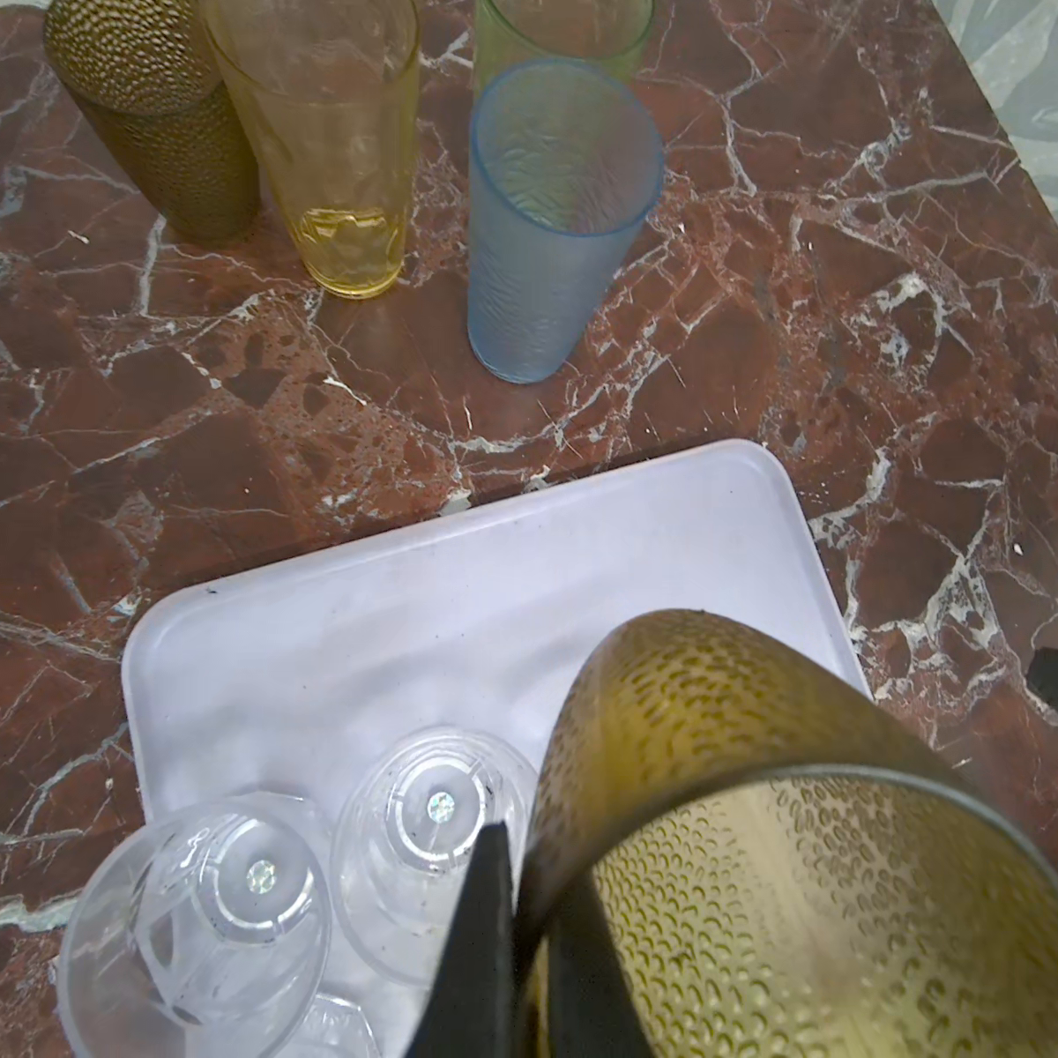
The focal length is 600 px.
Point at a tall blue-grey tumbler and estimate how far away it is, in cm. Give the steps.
Location: (587, 130)
Opposite edges: (470, 220), (643, 222)
Apparent size = √((643 − 470)² + (222 − 220)²) = 173 px
Real size ≈ 7.4 cm
Distance = focal length × real size ÷ apparent size = 600 × 7.4 ÷ 173 = 25.7 cm
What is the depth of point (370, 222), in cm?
30.4
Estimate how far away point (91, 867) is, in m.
0.27
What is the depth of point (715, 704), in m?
0.08
